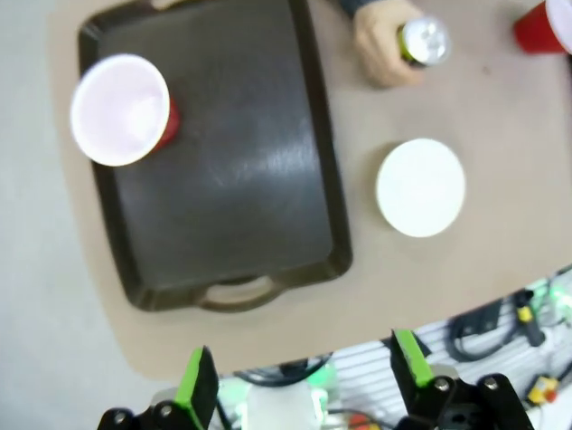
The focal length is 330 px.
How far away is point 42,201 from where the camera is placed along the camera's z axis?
674 mm

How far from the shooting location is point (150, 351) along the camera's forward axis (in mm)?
413

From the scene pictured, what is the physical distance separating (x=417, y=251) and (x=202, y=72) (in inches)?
13.88

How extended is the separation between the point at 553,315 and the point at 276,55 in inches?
34.62

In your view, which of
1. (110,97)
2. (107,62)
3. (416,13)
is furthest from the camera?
(110,97)

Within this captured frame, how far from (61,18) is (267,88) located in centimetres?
31.3

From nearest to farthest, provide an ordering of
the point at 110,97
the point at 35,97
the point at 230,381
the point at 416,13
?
the point at 416,13 → the point at 110,97 → the point at 230,381 → the point at 35,97

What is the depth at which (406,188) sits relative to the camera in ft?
1.144

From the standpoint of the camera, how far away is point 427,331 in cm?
60.8

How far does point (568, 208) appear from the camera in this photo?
1.413ft

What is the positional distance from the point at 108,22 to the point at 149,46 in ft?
0.232

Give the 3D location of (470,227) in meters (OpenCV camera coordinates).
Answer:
(0.262, 0.017, 0.416)

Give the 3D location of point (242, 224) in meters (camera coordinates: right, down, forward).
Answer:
(-0.051, 0.012, 0.386)

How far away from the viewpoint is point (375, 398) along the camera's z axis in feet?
2.060

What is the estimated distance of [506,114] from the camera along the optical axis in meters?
0.392

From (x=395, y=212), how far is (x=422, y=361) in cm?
26.4

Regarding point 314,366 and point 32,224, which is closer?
point 314,366

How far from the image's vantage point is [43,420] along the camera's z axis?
0.855 metres

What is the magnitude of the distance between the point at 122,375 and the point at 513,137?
1.089m

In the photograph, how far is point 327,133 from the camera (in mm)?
359

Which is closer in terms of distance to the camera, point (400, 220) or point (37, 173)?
point (400, 220)

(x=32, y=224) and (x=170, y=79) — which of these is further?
(x=32, y=224)

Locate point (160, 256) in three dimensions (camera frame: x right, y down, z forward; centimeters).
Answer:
(-15.6, 5.1, 38.5)
